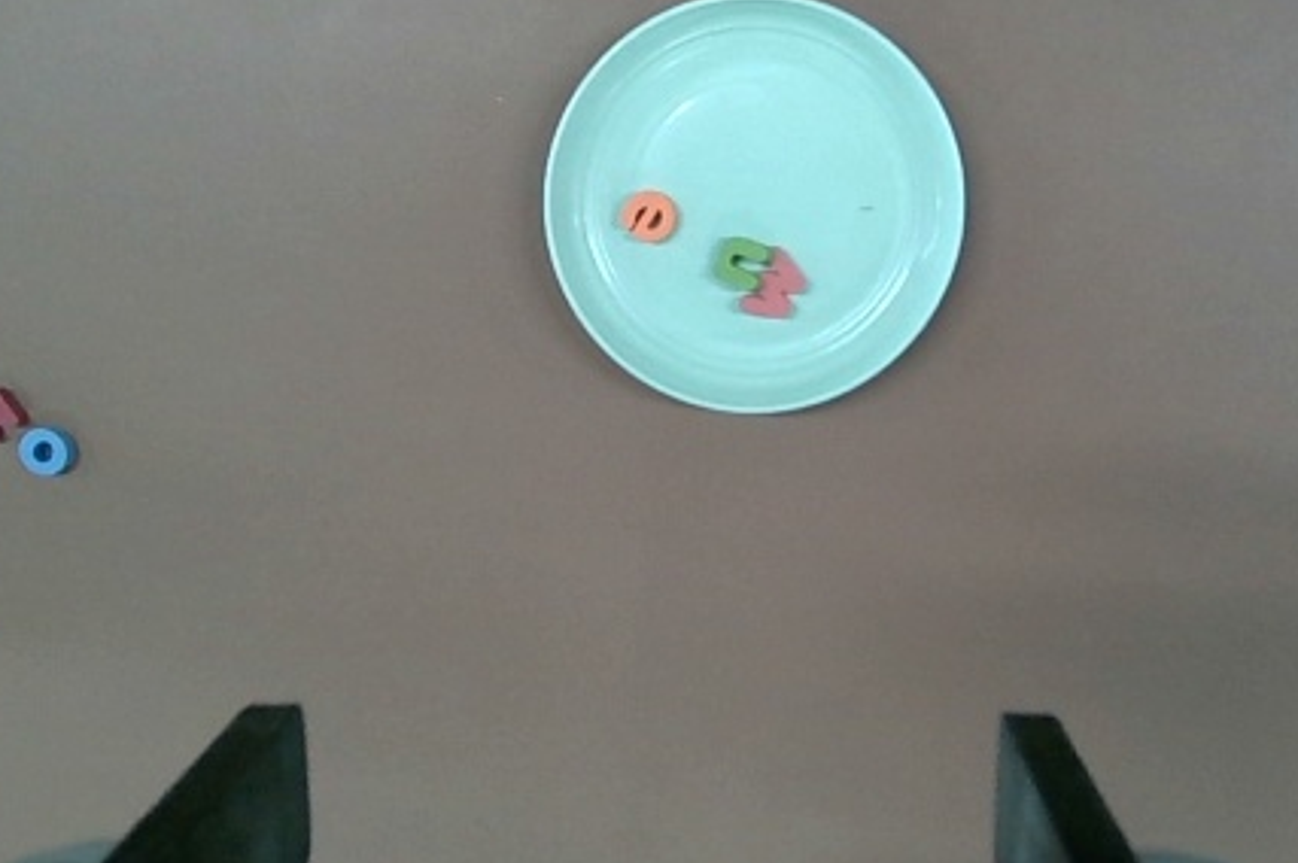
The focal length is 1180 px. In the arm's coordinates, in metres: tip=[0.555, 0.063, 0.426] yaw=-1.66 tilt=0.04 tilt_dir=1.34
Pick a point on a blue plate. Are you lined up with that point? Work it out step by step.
Blue plate: pixel (797, 138)
Going straight down, the gripper lands at: (742, 338)
Offset right in the image ≈ 0.027 m
Offset up in the image ≈ 0.098 m
Image right, in the arm's axes = (cos(yaw), sin(yaw)) = (cos(-1.66), sin(-1.66)) = (-0.089, -0.996)
Image up, in the arm's axes = (-sin(yaw), cos(yaw)) = (0.996, -0.089)
Move = offset right * image right + offset up * image up = 0.027 * (-0.089, -0.996) + 0.098 * (0.996, -0.089) = (0.095, -0.036) m
Target = tip + move = (0.555, 0.063) + (0.095, -0.036) = (0.650, 0.027) m
Distance to move = sqrt(0.095^2 + (-0.036)^2) = 0.102 m
Lined up (within 0.02 m)? 0.102 >= 0.02, so no
